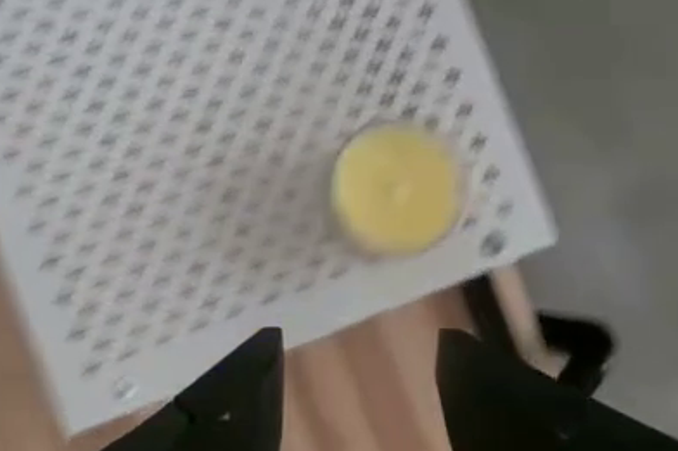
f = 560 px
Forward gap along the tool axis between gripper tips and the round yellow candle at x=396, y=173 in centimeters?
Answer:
10.7 centimetres
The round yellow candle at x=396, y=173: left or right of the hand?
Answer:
right
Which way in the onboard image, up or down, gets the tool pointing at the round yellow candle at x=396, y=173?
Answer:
up
